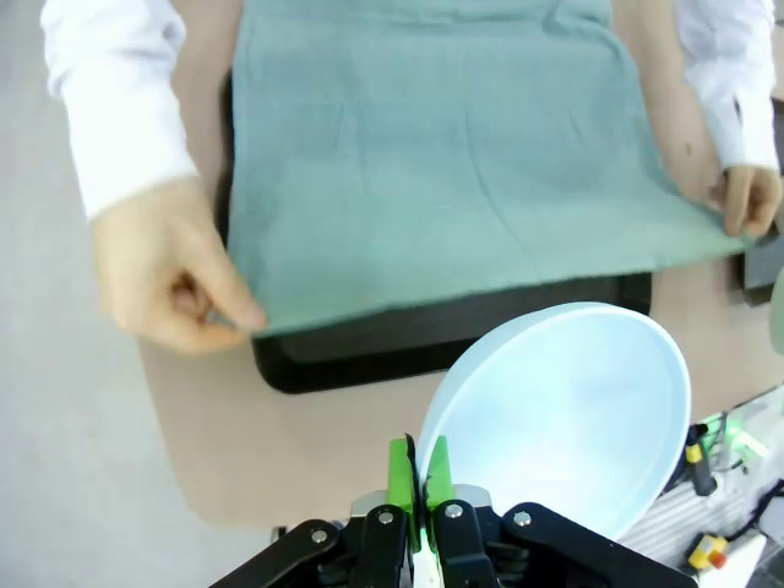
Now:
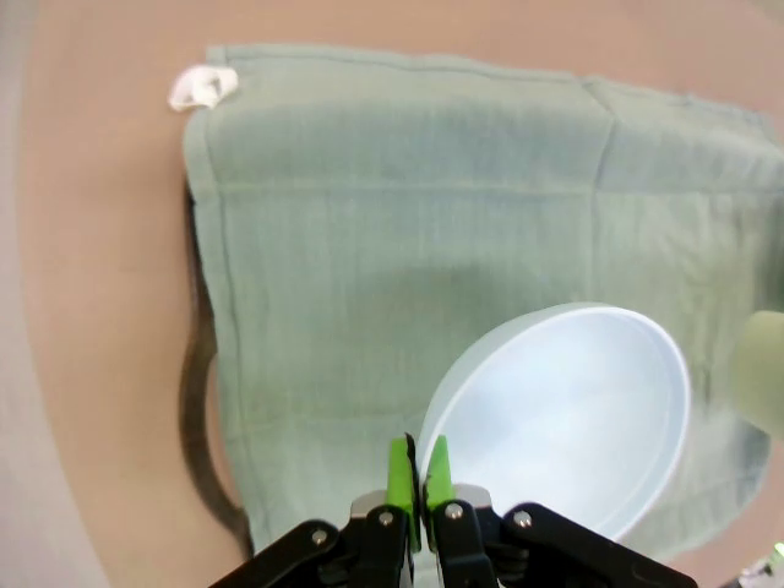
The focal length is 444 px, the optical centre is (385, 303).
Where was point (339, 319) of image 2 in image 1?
[278, 150]
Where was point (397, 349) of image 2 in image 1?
[311, 166]
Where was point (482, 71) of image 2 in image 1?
[357, 18]
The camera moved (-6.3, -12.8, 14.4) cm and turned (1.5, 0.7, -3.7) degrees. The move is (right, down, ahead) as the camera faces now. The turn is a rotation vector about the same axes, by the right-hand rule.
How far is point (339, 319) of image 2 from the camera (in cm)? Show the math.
In image 1: (278, 150)
Lens distortion: too large to triangulate
Depth ~ 19.9 cm
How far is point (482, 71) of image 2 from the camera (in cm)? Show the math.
In image 1: (357, 18)
Lens distortion: too large to triangulate
Depth ~ 20.6 cm
